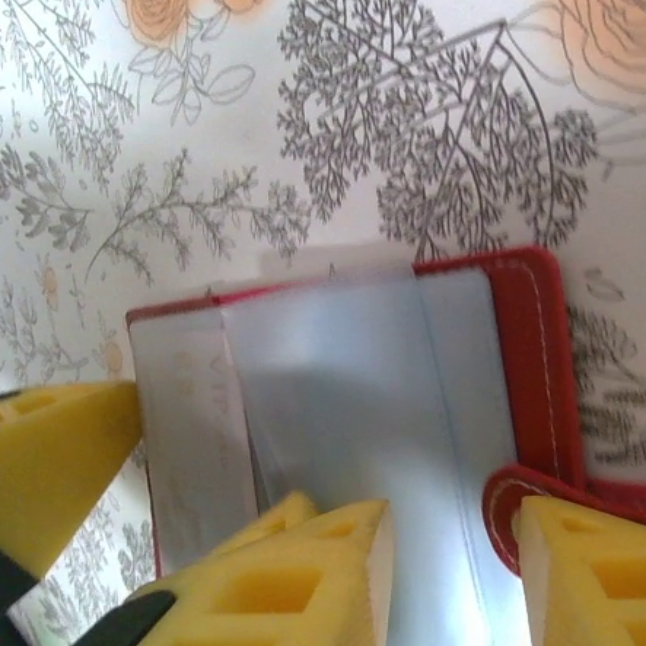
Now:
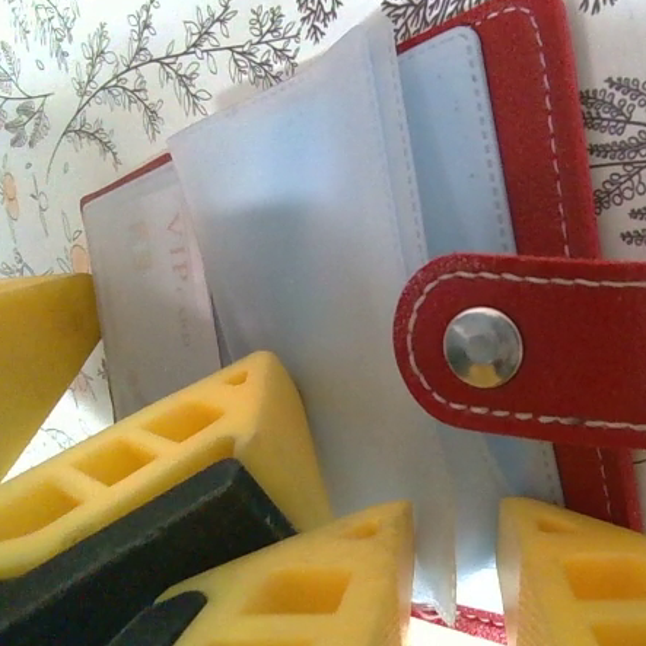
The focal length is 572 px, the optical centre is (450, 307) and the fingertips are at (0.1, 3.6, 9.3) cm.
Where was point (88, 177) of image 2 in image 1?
[123, 288]
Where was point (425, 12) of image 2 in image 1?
[412, 219]
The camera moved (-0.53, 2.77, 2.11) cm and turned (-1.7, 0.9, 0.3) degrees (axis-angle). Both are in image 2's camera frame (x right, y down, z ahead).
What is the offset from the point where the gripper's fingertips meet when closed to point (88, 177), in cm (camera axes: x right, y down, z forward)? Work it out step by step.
Match in image 1: (123, 288)
Lens distortion: small
Without the rotation = (123, 288) rotated by (1.7, -0.9, -0.3) degrees = (110, 272)
Shift in y = 272 - 177 = 95 px
Pixels from centre = 272 - 307 = -35 px
Depth = (focal length · move down - pixels from centre · move ahead) / shift = (572 · 2.77 - (-35) · 2.11) / 95 = (1584.44 - (-73.85)) / 95 = 1658.29 / 95 = 17.5 cm
Right of the camera ≈ -11.3 cm
Down from the camera ≈ -4.0 cm
From the fingertips = (right, down, depth) - fingertips = (-11.3, -4.0, 17.5) - (0.1, 3.6, 9.3) = (-11.4, -7.6, 8.2) cm
Between the fingers? no
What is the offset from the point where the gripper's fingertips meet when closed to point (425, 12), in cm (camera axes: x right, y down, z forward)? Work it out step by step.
Match in image 1: (412, 219)
Lens distortion: small
Without the rotation = (412, 219) rotated by (1.7, -0.9, -0.3) degrees = (402, 202)
Shift in y = 202 - 12 = 190 px
Pixels from centre = 202 - 307 = -105 px
Depth = (focal length · move down - pixels from centre · move ahead) / shift = (572 · 2.77 - (-105) · 2.11) / 190 = (1584.44 - (-221.55)) / 190 = 1805.99 / 190 = 9.5 cm
Right of the camera = (x - centre x) · depth / focal length = (425 - 450) · 9.5 / 572 = -0.4 cm
Down from the camera = (y - centre y) · depth / focal length = (12 - 307) · 9.5 / 572 = -4.9 cm
From the fingertips = (right, down, depth) - fingertips = (-0.4, -4.9, 9.5) - (0.1, 3.6, 9.3) = (-0.5, -8.5, 0.2) cm
Between the fingers? no
